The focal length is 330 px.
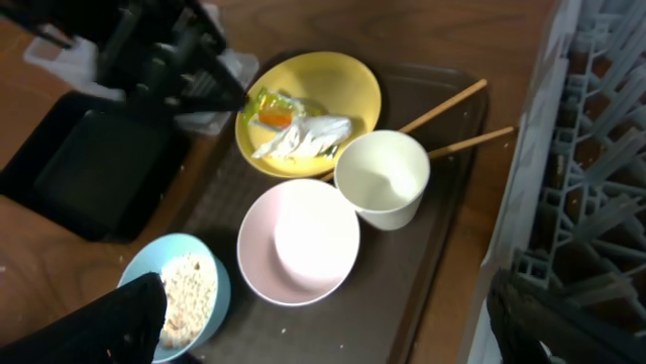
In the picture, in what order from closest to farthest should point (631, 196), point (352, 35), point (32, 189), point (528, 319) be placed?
point (528, 319) < point (631, 196) < point (352, 35) < point (32, 189)

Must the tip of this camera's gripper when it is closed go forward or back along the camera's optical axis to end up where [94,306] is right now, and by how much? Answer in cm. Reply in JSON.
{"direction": "back", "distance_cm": 2.2}

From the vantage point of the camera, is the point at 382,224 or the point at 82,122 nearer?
the point at 382,224

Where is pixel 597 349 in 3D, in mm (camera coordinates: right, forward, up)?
(50, 59, -30)

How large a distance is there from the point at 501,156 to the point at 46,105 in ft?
2.458

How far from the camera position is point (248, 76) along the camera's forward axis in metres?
0.476

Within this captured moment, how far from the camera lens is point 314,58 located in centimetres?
43.5

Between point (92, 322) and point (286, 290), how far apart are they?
0.259m

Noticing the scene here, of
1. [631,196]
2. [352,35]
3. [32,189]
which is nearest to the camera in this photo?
[631,196]

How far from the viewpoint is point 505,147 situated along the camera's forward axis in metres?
0.334

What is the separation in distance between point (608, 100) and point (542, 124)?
14.5 cm

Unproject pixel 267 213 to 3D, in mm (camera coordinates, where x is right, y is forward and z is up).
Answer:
(-54, 338, -34)

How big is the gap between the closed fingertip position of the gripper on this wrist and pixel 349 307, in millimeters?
233

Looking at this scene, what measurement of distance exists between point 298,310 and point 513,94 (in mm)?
325

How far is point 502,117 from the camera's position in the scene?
0.350m

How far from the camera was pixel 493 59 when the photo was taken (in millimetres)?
385

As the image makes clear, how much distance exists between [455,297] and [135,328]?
0.273 meters

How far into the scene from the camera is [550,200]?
0.970 ft

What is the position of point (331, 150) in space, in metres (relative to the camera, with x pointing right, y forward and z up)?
(0.013, 0.379, 0.035)

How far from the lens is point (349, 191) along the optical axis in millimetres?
289

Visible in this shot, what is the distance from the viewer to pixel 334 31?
1.569 ft

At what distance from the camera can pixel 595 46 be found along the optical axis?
1.113 feet

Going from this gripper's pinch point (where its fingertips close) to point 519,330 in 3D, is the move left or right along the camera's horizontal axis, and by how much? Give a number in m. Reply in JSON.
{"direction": "right", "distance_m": 0.048}

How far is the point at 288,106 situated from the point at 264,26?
0.655 feet

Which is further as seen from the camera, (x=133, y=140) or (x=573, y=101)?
(x=133, y=140)

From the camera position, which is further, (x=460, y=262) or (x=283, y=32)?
(x=283, y=32)

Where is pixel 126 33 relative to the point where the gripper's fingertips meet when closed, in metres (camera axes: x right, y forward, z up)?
(-0.115, 0.099, 0.123)
